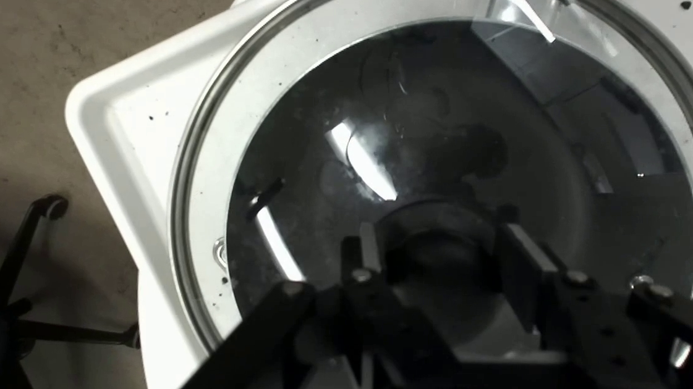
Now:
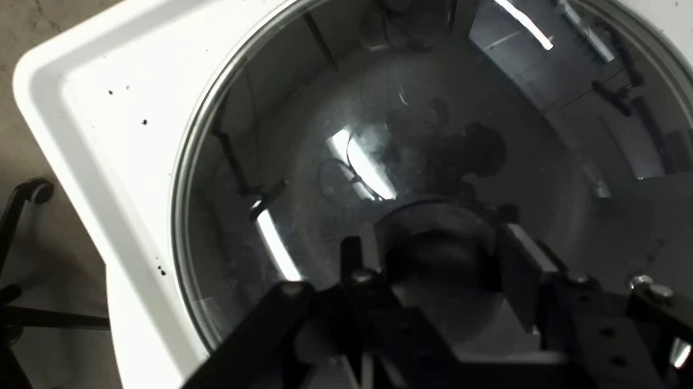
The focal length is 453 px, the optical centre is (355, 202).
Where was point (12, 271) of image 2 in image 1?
[24, 285]
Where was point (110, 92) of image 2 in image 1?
[150, 118]
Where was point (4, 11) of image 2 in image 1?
[28, 34]
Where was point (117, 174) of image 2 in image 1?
[152, 192]
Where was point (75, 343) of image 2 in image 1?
[82, 358]
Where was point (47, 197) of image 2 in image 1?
[61, 213]
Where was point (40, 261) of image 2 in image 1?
[52, 275]
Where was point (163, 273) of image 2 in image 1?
hidden
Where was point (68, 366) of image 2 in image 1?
[75, 380]
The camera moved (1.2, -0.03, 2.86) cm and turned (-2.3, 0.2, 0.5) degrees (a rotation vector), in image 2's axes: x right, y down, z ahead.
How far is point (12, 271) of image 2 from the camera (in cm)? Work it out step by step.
Match in image 1: (24, 285)
Lens distortion: small
With the camera's turn undone = (24, 285) rotated by (2.3, -0.2, -0.5) degrees = (24, 269)
Disparity in x = 24 - 12 = 12 px
Pixels from centre = 24 - 355 = -331 px
Depth = (focal length × move right - pixels from centre × move ahead) / disparity = (453 × 1.2 - (-331) × 2.86) / 12 = (543.6 - (-946.66)) / 12 = 1490.26 / 12 = 124.2 cm
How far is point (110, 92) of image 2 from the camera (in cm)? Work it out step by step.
Match in image 1: (150, 118)
Lens distortion: small
With the camera's turn undone = (150, 118) rotated by (2.3, -0.2, -0.5) degrees = (146, 101)
Disparity in x = 146 - 110 = 36 px
Pixels from centre = 146 - 355 = -209 px
Depth = (focal length × move right - pixels from centre × move ahead) / disparity = (453 × 1.2 - (-209) × 2.86) / 36 = (543.6 - (-597.74)) / 36 = 1141.34 / 36 = 31.7 cm
